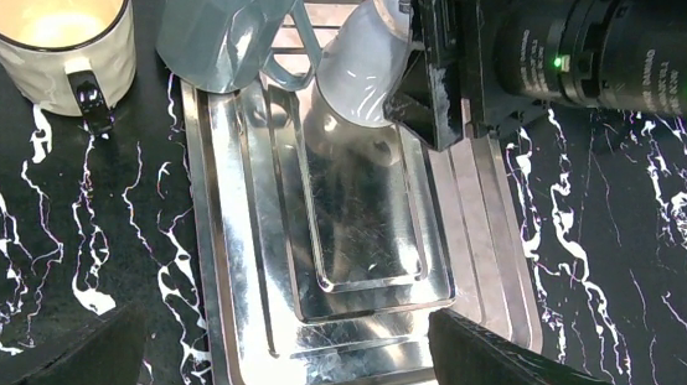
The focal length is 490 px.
Question: If the gripper wants to steer clear of the handle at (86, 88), which way should it move laterally?
Answer: Right.

Question: Please say whether the cream ceramic mug at (52, 16) appears left or right of the shiny rectangular steel tray at (334, 222) in the photo.
Answer: Left.

Question: Say whether the shiny rectangular steel tray at (334, 222) appears up or down from the handle in the image.
Answer: Down.

